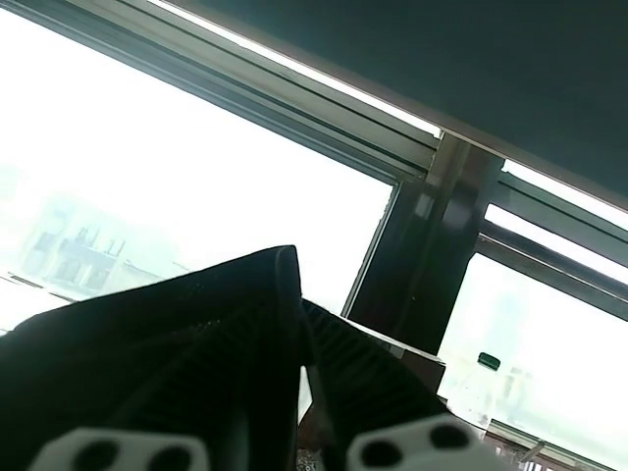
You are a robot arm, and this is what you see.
The segment joining the surface at (86, 72) and the surface at (92, 87) has a length of 3.8 cm.
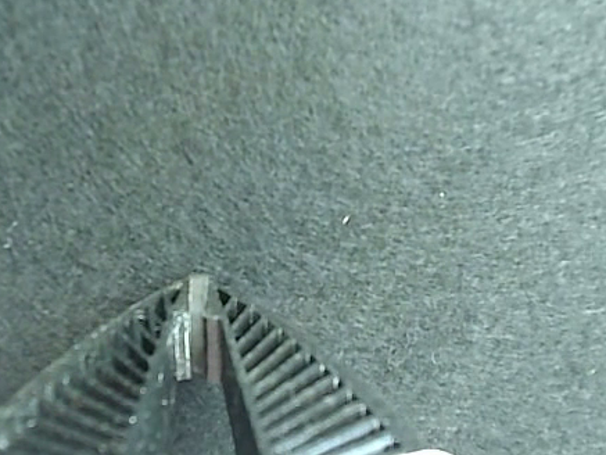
The segment joining the surface at (535, 175) and the surface at (327, 136) has a length of 4.2 cm.
